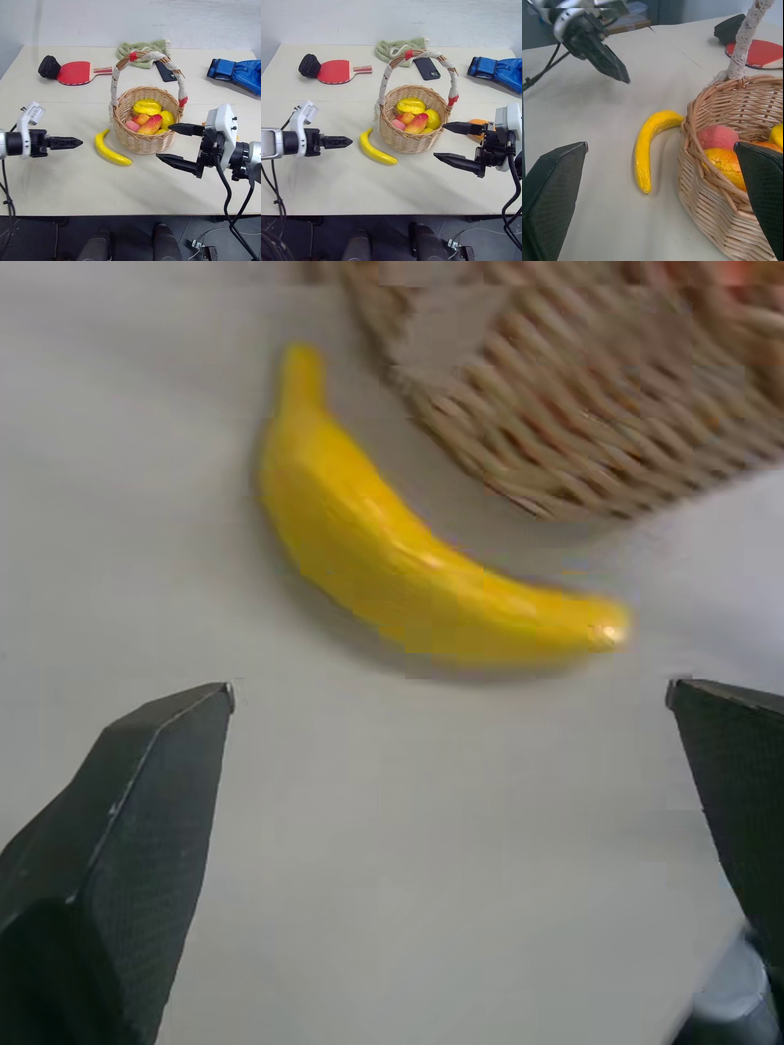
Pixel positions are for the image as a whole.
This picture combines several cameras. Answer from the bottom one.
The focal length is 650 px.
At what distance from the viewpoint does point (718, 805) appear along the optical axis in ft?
0.294

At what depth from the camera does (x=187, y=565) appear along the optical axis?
162 millimetres

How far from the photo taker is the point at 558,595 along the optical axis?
0.211 metres

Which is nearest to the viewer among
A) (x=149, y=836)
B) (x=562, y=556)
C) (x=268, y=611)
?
(x=149, y=836)

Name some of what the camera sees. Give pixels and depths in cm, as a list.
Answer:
- wicker basket (591, 410): 20.4 cm
- banana (414, 570): 18.1 cm

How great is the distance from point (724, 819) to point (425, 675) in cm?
11.1

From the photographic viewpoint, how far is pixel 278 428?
7.11 inches

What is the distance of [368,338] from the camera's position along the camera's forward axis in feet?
0.694

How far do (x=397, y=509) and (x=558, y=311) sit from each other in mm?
75

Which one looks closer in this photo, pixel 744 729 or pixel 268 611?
pixel 744 729

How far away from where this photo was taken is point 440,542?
0.191 metres

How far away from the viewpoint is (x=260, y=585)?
171 mm

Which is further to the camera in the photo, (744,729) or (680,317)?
(680,317)

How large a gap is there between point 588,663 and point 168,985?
184 mm

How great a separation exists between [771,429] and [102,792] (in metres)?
0.215

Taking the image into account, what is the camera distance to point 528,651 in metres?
0.207

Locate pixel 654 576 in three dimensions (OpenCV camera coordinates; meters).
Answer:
(0.102, -0.030, 0.253)

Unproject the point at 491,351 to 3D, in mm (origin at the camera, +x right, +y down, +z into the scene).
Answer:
(31, -95, 204)
